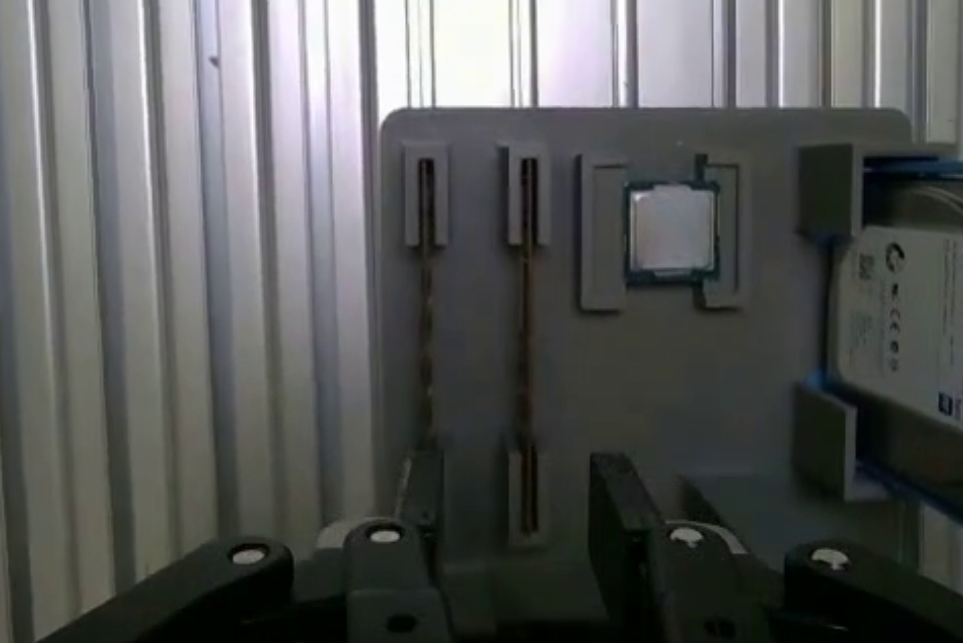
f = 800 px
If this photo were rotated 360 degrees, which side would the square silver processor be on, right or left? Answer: Right
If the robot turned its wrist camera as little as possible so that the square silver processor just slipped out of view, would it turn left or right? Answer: Left
